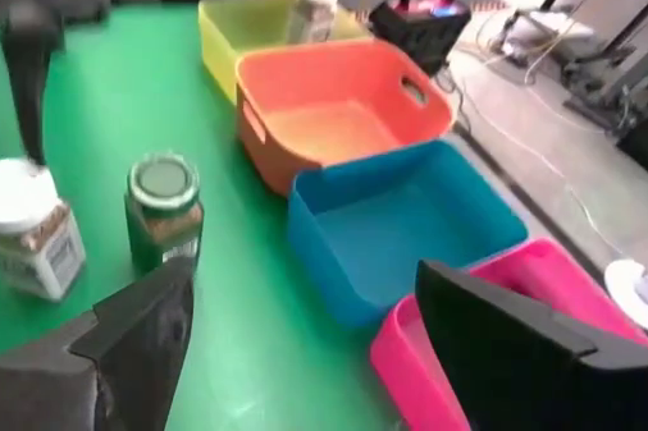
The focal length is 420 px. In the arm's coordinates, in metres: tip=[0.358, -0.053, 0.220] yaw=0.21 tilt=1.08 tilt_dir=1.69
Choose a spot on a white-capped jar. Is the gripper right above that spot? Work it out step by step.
White-capped jar: at (24, 218)
Spot straight below the gripper: below the picture
Gap right in the picture ≈ -0.129 m
Gap up in the picture ≈ 0.083 m
Picture right, in the arm's axes = (cos(yaw), sin(yaw)) = (cos(0.21), sin(0.21)) = (0.978, 0.208)
Picture up, in the arm's axes = (-sin(yaw), cos(yaw)) = (-0.208, 0.978)
Move = gap right * picture right + gap up * picture up = -0.129 * (0.978, 0.208) + 0.083 * (-0.208, 0.978) = (-0.143, 0.054) m
New position = tip + move = (0.358, -0.053) + (-0.143, 0.054) = (0.215, 0.001) m
Distance to move = sqrt((-0.143)^2 + 0.054^2) = 0.153 m
Lined up (within 0.02 m)? 0.153 >= 0.02, so no
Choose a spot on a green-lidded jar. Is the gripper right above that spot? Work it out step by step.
Green-lidded jar: at (164, 206)
Spot straight below the gripper: below the picture
Gap right in the picture ≈ -0.057 m
Gap up in the picture ≈ 0.103 m
Picture right, in the arm's axes = (cos(yaw), sin(yaw)) = (cos(0.21), sin(0.21)) = (0.978, 0.208)
Picture up, in the arm's axes = (-sin(yaw), cos(yaw)) = (-0.208, 0.978)
Move = gap right * picture right + gap up * picture up = -0.057 * (0.978, 0.208) + 0.103 * (-0.208, 0.978) = (-0.077, 0.089) m
New position = tip + move = (0.358, -0.053) + (-0.077, 0.089) = (0.281, 0.036) m
Distance to move = sqrt((-0.077)^2 + 0.089^2) = 0.118 m
Lined up (within 0.02 m)? 0.118 >= 0.02, so no
